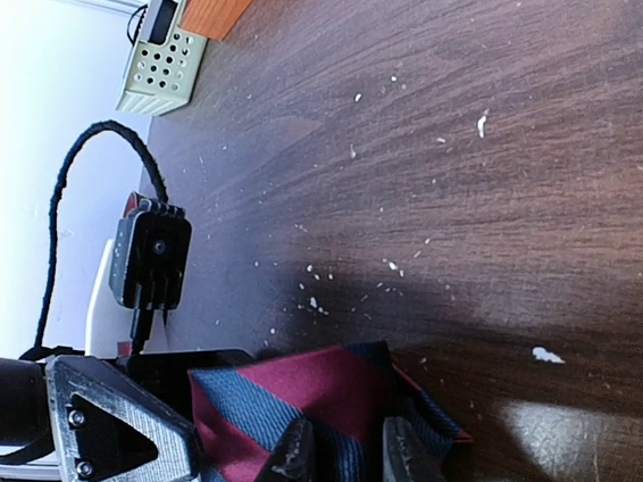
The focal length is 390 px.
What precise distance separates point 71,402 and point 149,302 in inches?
2.49

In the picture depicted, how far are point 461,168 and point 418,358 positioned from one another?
61mm

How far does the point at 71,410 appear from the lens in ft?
0.39

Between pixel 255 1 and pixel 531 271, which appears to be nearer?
pixel 531 271

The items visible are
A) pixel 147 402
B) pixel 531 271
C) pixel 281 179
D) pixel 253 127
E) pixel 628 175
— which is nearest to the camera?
pixel 628 175

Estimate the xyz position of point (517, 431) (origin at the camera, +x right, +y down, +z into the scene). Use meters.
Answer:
(0.052, 0.052, 0.085)

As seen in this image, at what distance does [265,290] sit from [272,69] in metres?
0.14

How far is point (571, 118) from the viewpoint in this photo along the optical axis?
82mm

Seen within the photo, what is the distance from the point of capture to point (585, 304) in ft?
0.25

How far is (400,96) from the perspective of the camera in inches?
5.35

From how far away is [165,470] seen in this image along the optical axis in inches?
3.97

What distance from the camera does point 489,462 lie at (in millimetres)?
90

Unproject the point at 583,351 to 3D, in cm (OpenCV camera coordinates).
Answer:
(6.2, 2.7, 7.5)

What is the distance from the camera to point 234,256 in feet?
0.81

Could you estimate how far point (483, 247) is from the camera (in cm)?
10.3

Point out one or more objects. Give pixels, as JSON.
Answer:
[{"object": "tie", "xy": [315, 396]}]

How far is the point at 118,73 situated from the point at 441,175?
2.741 ft

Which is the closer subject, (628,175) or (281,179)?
(628,175)
